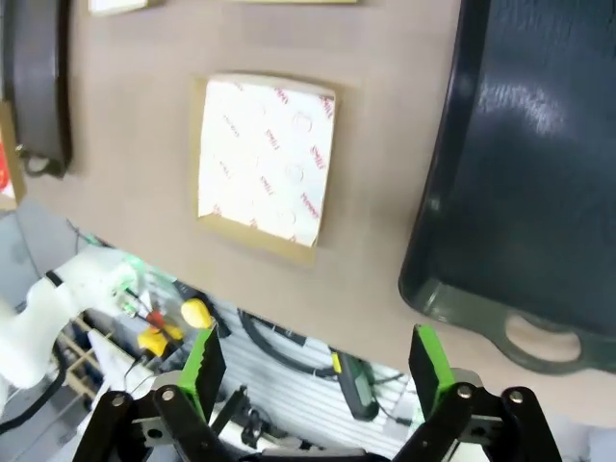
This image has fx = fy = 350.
How far is point column 22, row 372 from where the picture was taken in millimeters? Answer in JSON.
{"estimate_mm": 450}
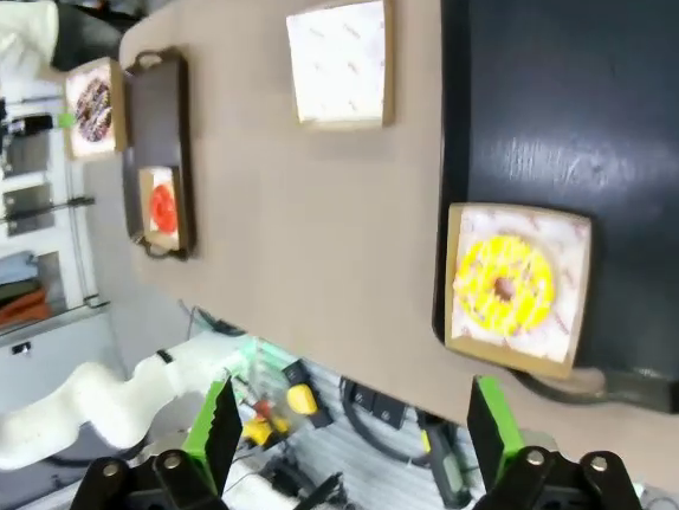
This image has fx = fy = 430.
How far is point column 34, row 392 from where the picture was taken in millimeters? Answer in JSON.
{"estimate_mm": 3146}
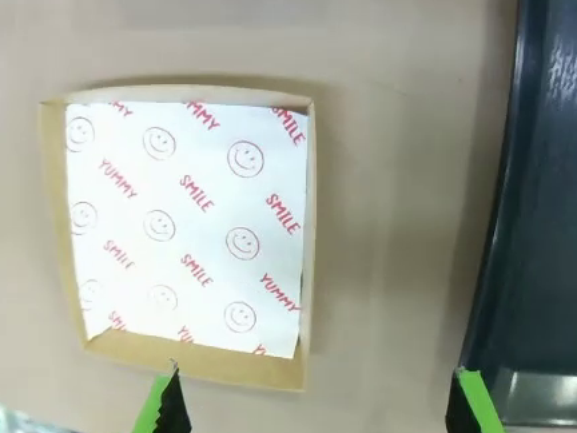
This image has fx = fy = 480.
How far is point column 514, row 8 from where the picture was taken in millimeters? Answer in JSON.
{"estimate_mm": 172}
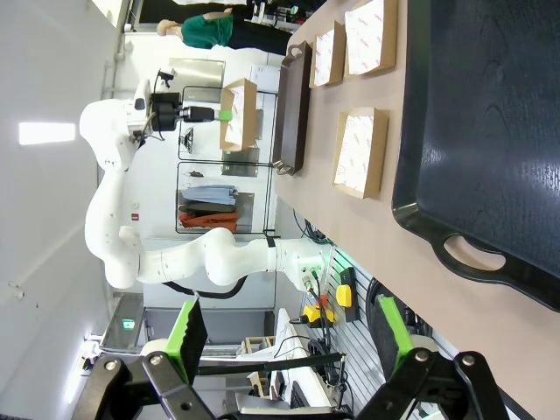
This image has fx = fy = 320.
How far is the large black tray seen at column 490, row 131 from where the picture was taken in millimeters? Answer in JSON.
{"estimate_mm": 262}
